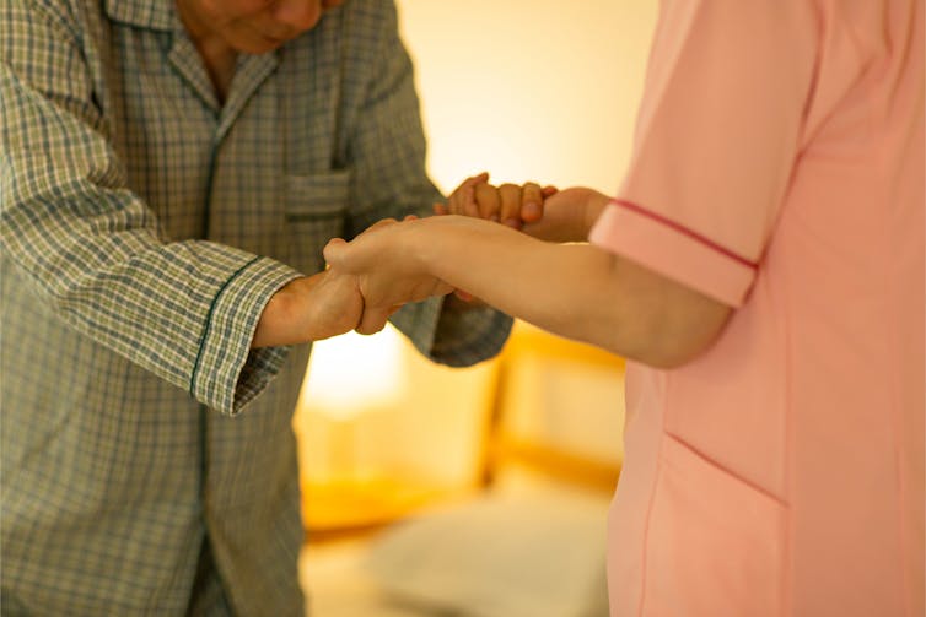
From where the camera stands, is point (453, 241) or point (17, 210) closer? point (453, 241)
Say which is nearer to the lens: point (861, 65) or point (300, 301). point (861, 65)
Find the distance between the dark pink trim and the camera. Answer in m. 1.57 m
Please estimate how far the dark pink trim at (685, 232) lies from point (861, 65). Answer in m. 0.22 m
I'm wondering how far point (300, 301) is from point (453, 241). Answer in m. 0.30 m
